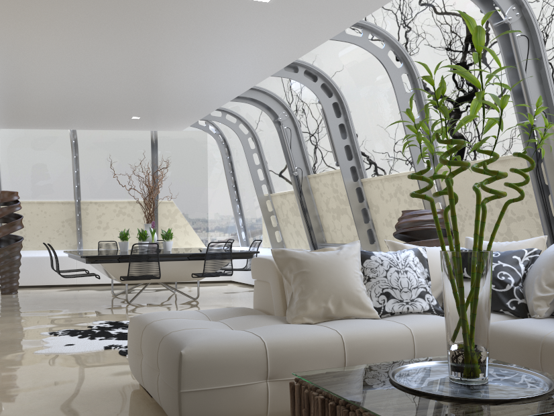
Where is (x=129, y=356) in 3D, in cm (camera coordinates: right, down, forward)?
(-99, 100, 396)

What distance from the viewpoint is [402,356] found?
3.36 meters

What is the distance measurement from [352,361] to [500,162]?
3413 millimetres

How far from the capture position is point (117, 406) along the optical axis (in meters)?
3.50

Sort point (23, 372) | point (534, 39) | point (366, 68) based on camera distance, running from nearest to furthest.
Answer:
point (23, 372)
point (534, 39)
point (366, 68)

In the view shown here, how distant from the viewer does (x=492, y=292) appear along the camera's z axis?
12.6 ft

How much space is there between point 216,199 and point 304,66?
17.0 ft

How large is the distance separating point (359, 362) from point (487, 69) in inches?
144

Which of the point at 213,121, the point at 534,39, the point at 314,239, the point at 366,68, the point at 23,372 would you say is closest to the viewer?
the point at 23,372

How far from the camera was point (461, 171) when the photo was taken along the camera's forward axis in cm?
236

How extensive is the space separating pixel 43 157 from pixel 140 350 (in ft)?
29.7

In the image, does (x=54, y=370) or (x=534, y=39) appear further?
(x=534, y=39)

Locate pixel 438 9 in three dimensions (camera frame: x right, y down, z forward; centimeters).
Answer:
(155, -190, 577)

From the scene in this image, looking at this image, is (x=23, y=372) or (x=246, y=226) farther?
(x=246, y=226)

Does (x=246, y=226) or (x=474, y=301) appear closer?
(x=474, y=301)

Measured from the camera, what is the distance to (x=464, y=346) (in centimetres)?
231

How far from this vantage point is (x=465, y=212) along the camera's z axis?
6.48m

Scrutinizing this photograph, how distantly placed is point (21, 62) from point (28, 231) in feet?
20.5

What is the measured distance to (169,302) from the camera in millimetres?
8884

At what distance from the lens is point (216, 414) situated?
2.90 metres

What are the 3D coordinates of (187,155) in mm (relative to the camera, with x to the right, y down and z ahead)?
(-1835, -1076, 12175)

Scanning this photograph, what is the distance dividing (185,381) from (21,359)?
267 cm

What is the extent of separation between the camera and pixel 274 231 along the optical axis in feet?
35.9
